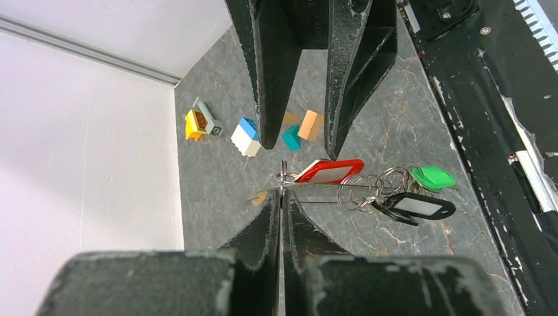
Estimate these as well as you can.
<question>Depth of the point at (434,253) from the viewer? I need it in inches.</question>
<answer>It's 14.7 in away.</answer>
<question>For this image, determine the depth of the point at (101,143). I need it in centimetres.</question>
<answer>78.2 cm.</answer>
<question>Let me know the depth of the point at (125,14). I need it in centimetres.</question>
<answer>Close to 74.9 cm.</answer>
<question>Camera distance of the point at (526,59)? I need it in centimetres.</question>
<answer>It's about 32.9 cm away.</answer>
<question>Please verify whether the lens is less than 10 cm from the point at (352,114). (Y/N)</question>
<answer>N.</answer>
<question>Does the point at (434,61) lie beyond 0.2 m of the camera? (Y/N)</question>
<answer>Y.</answer>
